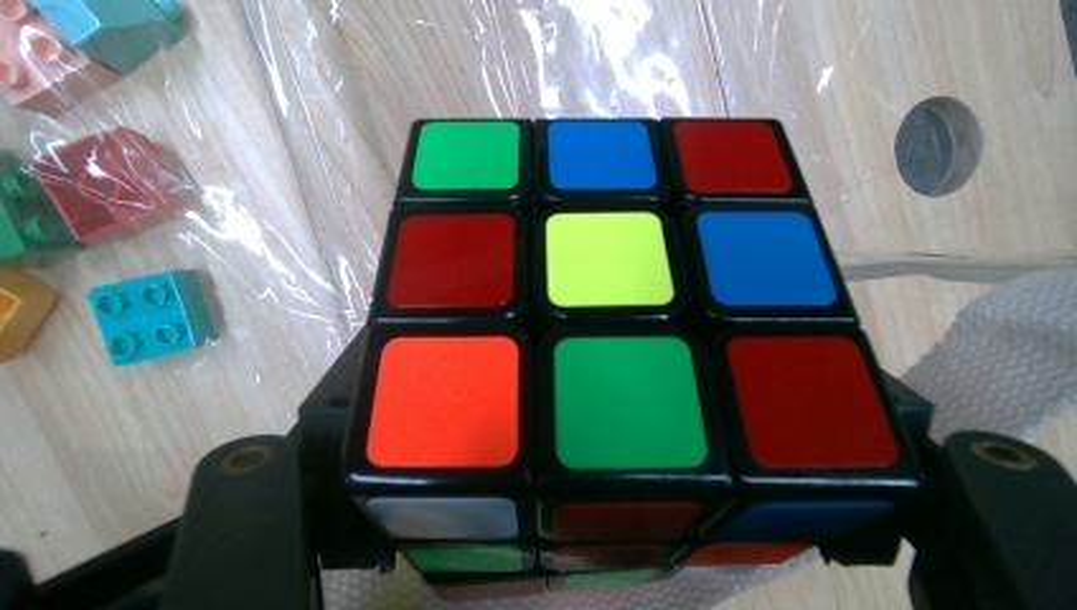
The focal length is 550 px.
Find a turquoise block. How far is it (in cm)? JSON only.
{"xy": [151, 311], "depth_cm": 21.3}
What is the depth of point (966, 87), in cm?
27.8
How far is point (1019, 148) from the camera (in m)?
0.29
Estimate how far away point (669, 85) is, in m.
0.25
